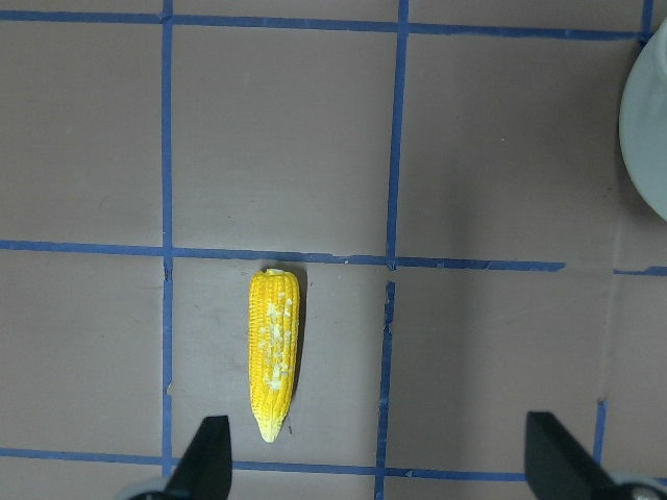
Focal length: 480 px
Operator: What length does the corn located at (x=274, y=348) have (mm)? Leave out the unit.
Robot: 184
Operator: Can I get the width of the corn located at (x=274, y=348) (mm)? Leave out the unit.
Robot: 49
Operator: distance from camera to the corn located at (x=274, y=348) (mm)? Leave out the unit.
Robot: 481
